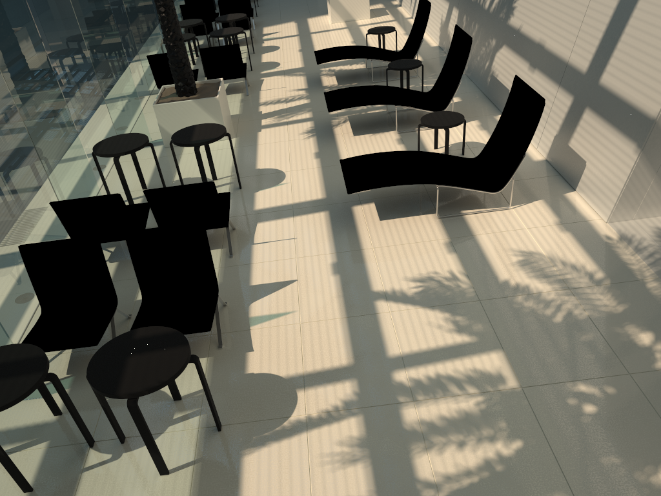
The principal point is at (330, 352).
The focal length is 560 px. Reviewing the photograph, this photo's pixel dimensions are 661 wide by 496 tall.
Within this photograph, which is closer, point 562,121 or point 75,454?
point 75,454

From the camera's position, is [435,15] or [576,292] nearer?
[576,292]

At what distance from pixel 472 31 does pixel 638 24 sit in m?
5.02

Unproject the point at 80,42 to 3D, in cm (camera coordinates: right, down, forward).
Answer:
(-347, -431, 781)

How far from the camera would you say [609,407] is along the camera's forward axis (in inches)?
158

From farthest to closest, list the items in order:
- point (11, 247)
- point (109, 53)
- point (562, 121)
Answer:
point (109, 53) > point (562, 121) > point (11, 247)

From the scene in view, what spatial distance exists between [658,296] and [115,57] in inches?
306

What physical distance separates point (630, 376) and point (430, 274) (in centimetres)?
204

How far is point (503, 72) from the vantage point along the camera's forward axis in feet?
28.0

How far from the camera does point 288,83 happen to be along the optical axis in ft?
35.4

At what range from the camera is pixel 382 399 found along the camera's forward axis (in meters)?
4.30

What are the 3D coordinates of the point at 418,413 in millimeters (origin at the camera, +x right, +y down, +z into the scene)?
(652, 445, 4164)

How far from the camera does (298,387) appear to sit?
4.49 m

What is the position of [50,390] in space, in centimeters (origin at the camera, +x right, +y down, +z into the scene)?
(-237, 32, 476)

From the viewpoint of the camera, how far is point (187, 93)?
28.5 ft

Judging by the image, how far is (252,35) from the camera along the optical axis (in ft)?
44.5

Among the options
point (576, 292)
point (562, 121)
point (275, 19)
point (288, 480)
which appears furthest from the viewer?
point (275, 19)

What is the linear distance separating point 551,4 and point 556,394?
18.9ft

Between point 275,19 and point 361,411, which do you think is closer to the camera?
point 361,411

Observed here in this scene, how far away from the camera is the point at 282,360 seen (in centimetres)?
476

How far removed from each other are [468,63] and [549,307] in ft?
22.8

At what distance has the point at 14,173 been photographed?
5.62m

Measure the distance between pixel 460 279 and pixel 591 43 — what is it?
3.33m
